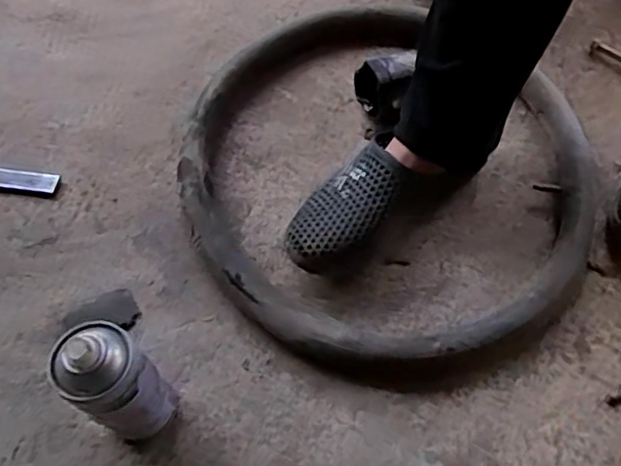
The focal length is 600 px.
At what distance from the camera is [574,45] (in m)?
0.774

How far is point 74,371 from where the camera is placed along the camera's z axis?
1.513 ft

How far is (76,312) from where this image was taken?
65.3 centimetres

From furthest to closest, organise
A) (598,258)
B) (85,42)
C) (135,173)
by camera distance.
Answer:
(85,42)
(135,173)
(598,258)

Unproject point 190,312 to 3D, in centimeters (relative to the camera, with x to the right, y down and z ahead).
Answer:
(-12.9, 8.6, 65.8)

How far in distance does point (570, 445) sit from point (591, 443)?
2.0 centimetres

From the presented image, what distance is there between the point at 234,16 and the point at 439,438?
61.0cm

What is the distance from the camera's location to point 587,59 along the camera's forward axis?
0.766 meters

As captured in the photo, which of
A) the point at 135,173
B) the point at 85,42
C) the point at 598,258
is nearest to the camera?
the point at 598,258

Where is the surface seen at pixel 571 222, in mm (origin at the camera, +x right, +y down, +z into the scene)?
(284, -11, 633)

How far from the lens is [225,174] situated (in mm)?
723

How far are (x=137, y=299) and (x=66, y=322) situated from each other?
2.96 inches

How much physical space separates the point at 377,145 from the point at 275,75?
0.695 ft

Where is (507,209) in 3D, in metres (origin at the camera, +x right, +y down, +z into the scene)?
(0.228, -0.028, 0.680)

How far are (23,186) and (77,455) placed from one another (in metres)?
0.316

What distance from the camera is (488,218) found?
67.8cm

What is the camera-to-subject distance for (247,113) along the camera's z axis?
765mm

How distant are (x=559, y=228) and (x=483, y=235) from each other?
0.272 ft

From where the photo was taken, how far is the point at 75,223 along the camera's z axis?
70.4 cm

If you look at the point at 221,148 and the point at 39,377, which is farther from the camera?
the point at 221,148

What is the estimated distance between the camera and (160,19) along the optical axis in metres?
0.847

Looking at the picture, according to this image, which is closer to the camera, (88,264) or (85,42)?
(88,264)

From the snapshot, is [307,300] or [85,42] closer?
[307,300]
